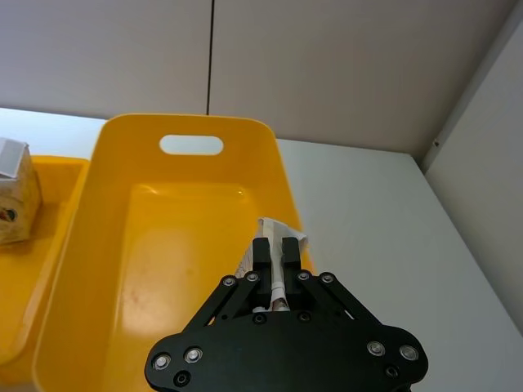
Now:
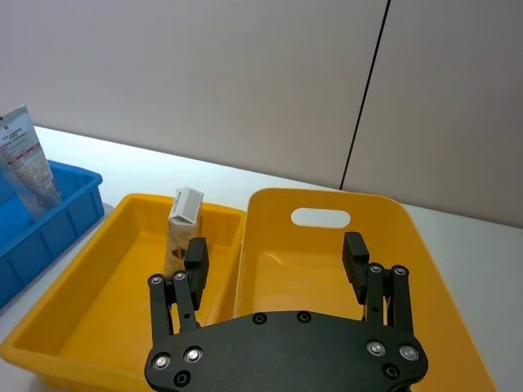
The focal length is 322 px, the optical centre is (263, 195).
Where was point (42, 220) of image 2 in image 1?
out of view
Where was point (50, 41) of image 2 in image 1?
out of view
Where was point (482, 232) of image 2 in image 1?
[334, 154]
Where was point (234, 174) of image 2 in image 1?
[84, 123]
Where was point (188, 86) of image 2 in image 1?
out of view
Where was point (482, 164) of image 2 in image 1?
[326, 90]
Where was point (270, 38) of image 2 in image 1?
out of view
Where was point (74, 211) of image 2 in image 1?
out of view
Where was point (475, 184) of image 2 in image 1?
[323, 110]
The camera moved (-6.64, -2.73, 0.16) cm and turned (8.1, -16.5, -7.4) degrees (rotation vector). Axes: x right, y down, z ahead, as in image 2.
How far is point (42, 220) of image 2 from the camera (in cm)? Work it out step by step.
Match in image 1: out of view, so can't triangulate
Depth by eye ≈ 38.7 cm
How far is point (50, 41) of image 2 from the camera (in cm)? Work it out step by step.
Match in image 1: out of view, so can't triangulate
Depth by eye ≈ 55.9 cm
